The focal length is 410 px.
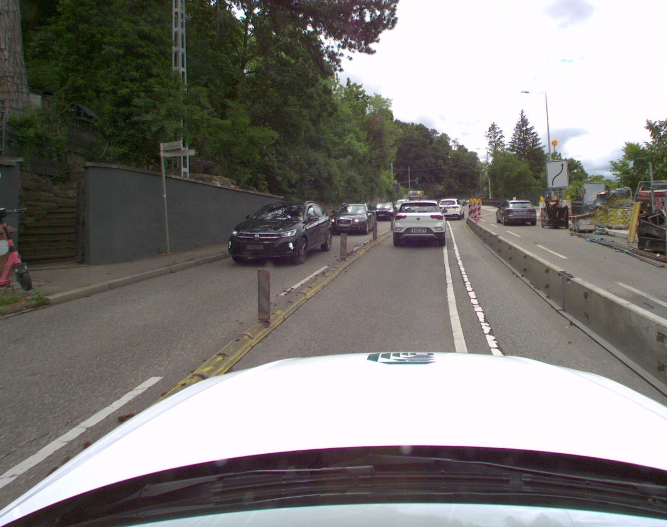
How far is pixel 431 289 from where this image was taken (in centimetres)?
712

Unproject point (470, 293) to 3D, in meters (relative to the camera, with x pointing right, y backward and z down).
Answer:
(2.29, -6.64, 0.50)

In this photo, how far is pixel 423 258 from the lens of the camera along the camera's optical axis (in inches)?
430

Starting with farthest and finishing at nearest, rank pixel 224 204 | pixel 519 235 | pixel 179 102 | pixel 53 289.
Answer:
pixel 519 235 > pixel 224 204 > pixel 179 102 > pixel 53 289

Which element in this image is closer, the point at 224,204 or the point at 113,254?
the point at 113,254

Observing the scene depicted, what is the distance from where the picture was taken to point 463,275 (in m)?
8.13

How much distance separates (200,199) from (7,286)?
6.67m

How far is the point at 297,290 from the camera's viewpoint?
734 centimetres

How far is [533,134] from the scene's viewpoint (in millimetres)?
70248

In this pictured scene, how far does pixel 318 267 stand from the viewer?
9728 millimetres

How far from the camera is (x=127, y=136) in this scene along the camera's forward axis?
11696 millimetres

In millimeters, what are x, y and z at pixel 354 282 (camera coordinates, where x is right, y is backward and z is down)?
(429, -7774, 333)

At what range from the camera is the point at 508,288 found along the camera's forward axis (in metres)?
6.81

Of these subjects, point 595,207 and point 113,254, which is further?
point 595,207

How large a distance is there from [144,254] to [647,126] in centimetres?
2281

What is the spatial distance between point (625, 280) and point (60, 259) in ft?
39.9

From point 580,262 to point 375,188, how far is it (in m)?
38.4

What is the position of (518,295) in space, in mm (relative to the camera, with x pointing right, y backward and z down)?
(2998, -6367, 523)

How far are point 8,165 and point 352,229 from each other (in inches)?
474

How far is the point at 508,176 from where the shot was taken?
5500cm

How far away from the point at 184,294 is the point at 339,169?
24329mm

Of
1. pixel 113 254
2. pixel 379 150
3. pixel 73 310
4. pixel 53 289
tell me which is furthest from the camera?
pixel 379 150

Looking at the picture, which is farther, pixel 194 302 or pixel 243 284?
pixel 243 284
